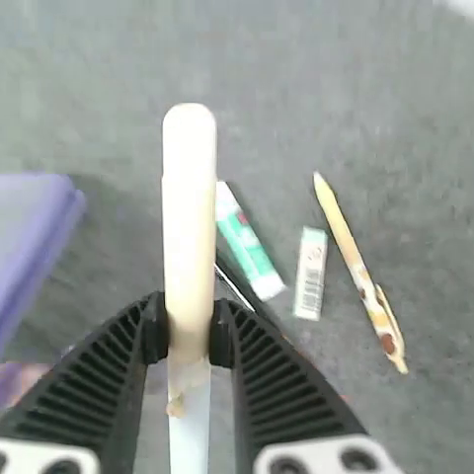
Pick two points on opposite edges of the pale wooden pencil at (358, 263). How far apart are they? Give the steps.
Actual size ≈ 14.9 cm
Opposite edges: (318, 172), (406, 373)
Size in the image = √((406 − 318)² + (373 − 172)²) = 219 px
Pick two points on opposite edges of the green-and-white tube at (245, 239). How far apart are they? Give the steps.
Actual size ≈ 1.9 cm
Opposite edges: (230, 248), (255, 234)
Size in the image = √((255 − 230)² + (248 − 234)²) = 29 px
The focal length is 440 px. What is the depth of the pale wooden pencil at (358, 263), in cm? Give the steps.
Depth = focal length × actual size / size in the image = 440 × 14.9 / 219 = 29.9 cm
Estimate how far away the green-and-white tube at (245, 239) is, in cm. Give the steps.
Depth = focal length × actual size / size in the image = 440 × 1.9 / 29 = 28.8 cm
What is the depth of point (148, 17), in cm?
33.1
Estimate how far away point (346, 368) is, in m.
0.303
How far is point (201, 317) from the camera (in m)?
0.124
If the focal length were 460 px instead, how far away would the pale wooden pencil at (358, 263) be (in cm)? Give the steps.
Depth = focal length × actual size / size in the image = 460 × 14.9 / 219 = 31.3 cm
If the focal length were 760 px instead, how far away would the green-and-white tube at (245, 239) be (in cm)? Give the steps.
Depth = focal length × actual size / size in the image = 760 × 1.9 / 29 = 49.8 cm
